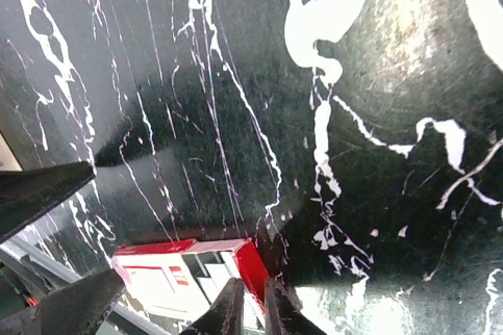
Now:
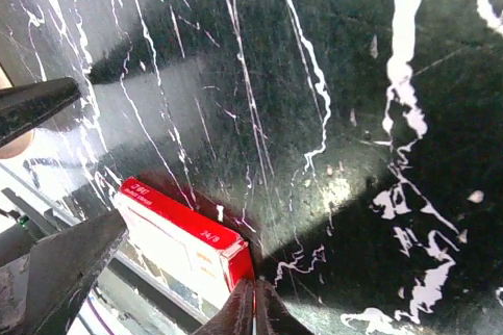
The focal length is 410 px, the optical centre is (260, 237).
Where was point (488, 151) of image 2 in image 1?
[376, 205]
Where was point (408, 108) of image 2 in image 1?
[329, 179]
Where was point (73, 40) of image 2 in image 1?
[79, 117]
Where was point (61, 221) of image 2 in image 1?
[39, 265]
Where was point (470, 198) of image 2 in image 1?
[371, 233]
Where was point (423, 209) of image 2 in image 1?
[345, 242]
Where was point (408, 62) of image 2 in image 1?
[326, 152]
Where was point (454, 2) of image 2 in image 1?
[346, 123]
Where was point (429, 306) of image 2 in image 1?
[358, 311]
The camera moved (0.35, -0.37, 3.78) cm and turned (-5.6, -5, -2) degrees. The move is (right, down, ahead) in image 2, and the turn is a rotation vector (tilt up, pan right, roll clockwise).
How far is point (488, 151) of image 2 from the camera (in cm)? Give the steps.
Same point in image 1: (376, 205)
Lens distortion: small
Corrected for the turn = (376, 205) rotated by (5.6, 5, 2) degrees = (419, 168)
Parallax in x = 419 - 488 = -69 px
Pixels from centre = 419 - 260 = 159 px
Depth = (focal length × move right - pixels from centre × move ahead) / parallax = (410 × 0.35 - 159 × 3.78) / (-69) = (143.5 - 601.02) / (-69) = -457.52 / (-69) = 6.6 cm
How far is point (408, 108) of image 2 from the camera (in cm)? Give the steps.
Same point in image 1: (329, 179)
Lens distortion: small
Corrected for the turn = (329, 179) rotated by (5.6, 5, 2) degrees = (371, 139)
Parallax in x = 371 - 408 = -37 px
Pixels from centre = 371 - 260 = 111 px
Depth = (focal length × move right - pixels from centre × move ahead) / parallax = (410 × 0.35 - 111 × 3.78) / (-37) = (143.5 - 419.58) / (-37) = -276.08 / (-37) = 7.5 cm
